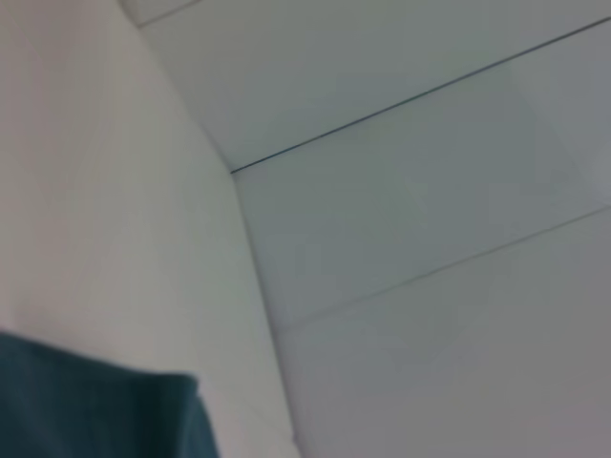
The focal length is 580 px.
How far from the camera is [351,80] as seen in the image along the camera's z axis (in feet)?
3.60

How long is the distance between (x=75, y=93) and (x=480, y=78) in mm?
840

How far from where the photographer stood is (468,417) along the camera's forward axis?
84.2 cm

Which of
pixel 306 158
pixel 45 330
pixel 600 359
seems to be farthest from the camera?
pixel 306 158

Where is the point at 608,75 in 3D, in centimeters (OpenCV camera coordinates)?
(57.3, -29.2, 108.7)

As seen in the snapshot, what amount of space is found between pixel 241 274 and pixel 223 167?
29.3cm

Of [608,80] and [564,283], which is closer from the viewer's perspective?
[564,283]

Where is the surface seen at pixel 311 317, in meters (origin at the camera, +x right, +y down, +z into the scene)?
(0.022, 0.145, 1.001)

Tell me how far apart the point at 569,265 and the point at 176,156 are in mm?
626

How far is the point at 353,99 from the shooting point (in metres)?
1.14

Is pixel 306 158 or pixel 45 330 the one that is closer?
pixel 45 330

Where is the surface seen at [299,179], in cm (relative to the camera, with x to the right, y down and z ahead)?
(0.0, -10.7, 116.7)

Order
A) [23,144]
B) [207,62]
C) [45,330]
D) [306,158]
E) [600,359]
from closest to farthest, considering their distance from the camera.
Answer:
[45,330], [23,144], [600,359], [207,62], [306,158]

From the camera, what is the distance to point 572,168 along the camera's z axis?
1008mm

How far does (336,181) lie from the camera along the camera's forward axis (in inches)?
44.70

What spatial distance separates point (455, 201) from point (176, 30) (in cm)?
55.1

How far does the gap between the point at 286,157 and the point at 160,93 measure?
0.37 m

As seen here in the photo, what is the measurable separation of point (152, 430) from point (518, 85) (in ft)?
3.33

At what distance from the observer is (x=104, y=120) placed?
0.61 meters

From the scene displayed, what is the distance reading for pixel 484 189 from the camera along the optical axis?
1029 mm

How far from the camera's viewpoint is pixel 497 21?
1077 millimetres

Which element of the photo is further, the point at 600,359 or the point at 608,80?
the point at 608,80

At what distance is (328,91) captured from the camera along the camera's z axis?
1.10 meters
